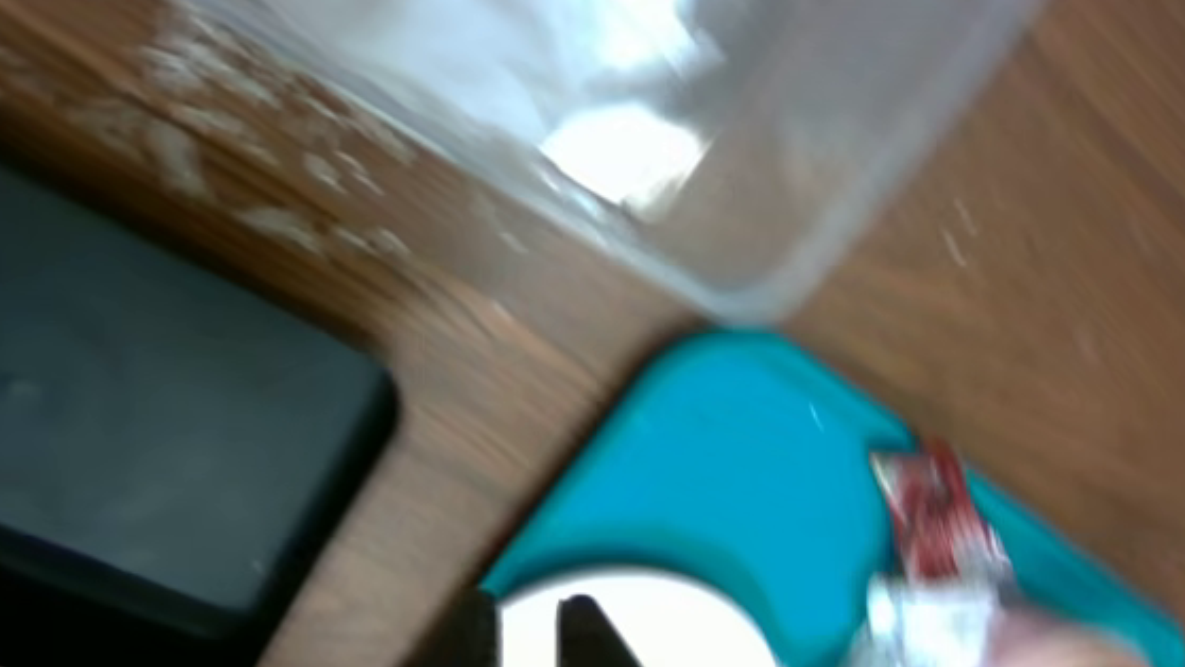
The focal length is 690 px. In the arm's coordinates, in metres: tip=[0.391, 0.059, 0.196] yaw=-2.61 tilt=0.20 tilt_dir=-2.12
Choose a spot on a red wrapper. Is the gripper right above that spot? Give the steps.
Red wrapper: at (950, 546)
Spot straight below the gripper: (444, 289)
Offset right in the picture ≈ 0.238 m
Offset up in the picture ≈ -0.126 m
Picture right, in the arm's axes = (cos(yaw), sin(yaw)) = (cos(-2.61), sin(-2.61)) = (-0.862, -0.507)
Picture up, in the arm's axes = (-sin(yaw), cos(yaw)) = (0.507, -0.862)
Move = offset right × picture right + offset up × picture up = 0.238 × (-0.862, -0.507) + (-0.126) × (0.507, -0.862) = (-0.269, -0.012) m
Target = tip + move = (0.391, 0.059) + (-0.269, -0.012) = (0.122, 0.047) m
Distance to move = √((-0.269)² + (-0.012)²) = 0.269 m
Lined up (within 0.02 m)? 0.269 ≥ 0.02, so no
